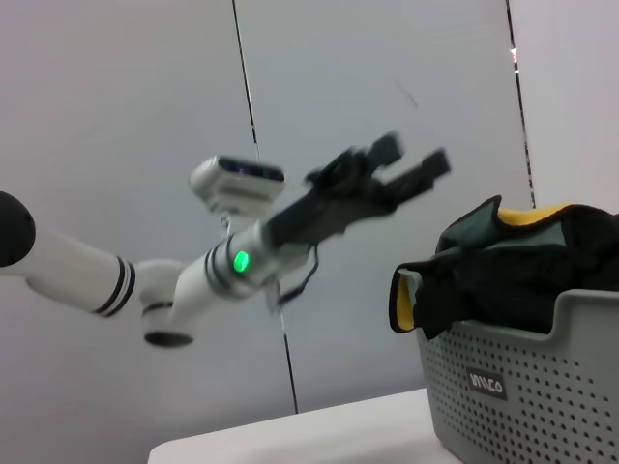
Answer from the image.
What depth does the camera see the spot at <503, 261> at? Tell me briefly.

About 0.562 metres from the camera.

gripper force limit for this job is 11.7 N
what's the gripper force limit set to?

11.7 N

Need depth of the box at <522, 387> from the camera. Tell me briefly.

Close to 0.464 metres.

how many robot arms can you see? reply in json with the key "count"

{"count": 1}

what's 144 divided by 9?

16

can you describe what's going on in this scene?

a white robot arm with a dark gripper and a glowing green light reaches over a white table. on the right, a grey basket holds a pile of dark cloth with some yellow parts, and there are plain pale panels behind.

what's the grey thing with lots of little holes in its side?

a plastic basket

